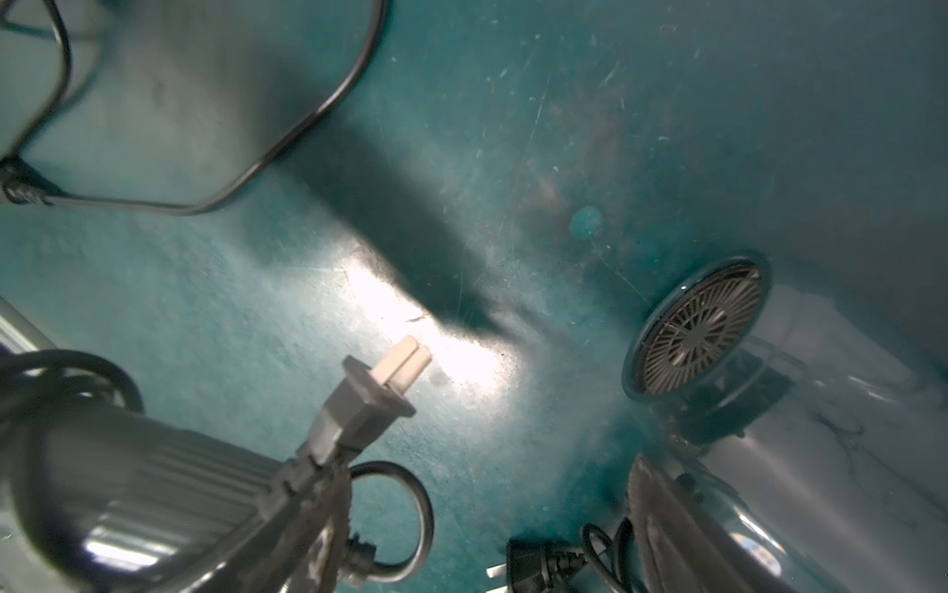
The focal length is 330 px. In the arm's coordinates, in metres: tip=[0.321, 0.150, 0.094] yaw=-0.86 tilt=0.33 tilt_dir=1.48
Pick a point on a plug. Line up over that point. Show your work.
Plug: pixel (538, 569)
Spot straight below the gripper: (525, 354)
Gap right in the image ≈ 0.013 m
Gap up in the image ≈ -0.117 m
Image right, in the arm's axes = (cos(yaw), sin(yaw)) = (cos(-0.86), sin(-0.86)) = (0.652, -0.758)
Image up, in the arm's axes = (-sin(yaw), cos(yaw)) = (0.758, 0.652)
Move = gap right * image right + gap up * image up = 0.013 * (0.652, -0.758) + (-0.117) * (0.758, 0.652) = (-0.080, -0.086) m
Goal = tip + move = (0.321, 0.150) + (-0.080, -0.086) = (0.241, 0.064) m
Length of the move = sqrt((-0.080)^2 + (-0.086)^2) = 0.117 m
Already lined up (within 0.02 m)? 0.117 >= 0.02, so no
